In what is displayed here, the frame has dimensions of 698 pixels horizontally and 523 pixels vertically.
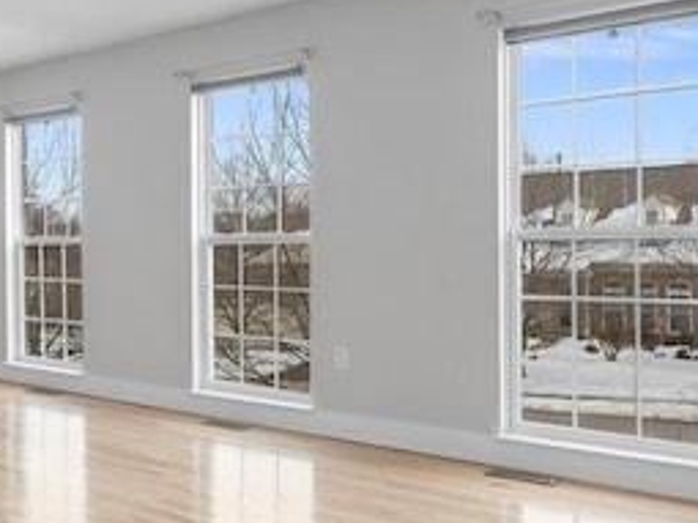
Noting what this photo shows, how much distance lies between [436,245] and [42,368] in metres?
3.29

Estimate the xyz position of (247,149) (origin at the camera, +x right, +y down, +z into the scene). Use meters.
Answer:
(-0.64, -0.69, 5.13)

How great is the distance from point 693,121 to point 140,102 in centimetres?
318

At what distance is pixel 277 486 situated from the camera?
3.76m

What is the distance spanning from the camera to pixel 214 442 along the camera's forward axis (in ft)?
14.8

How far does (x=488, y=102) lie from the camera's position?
427 centimetres

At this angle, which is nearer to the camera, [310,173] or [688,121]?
[688,121]

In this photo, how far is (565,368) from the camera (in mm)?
4223

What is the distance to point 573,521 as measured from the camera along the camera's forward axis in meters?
3.51

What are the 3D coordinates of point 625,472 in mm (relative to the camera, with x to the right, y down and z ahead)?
(1132, 902, 4013)

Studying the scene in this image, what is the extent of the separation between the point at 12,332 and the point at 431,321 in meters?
3.49

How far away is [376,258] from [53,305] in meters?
2.81

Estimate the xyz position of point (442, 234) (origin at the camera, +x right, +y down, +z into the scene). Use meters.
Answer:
(0.42, -0.14, 4.41)

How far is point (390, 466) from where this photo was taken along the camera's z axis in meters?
4.18

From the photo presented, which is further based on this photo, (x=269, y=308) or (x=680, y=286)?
(x=269, y=308)

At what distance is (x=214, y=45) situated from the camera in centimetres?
512

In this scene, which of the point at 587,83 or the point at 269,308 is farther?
the point at 269,308

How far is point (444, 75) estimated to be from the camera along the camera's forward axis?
437 centimetres

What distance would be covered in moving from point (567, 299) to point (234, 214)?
79.0 inches

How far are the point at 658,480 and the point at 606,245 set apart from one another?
3.33ft

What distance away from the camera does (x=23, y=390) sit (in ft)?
19.0
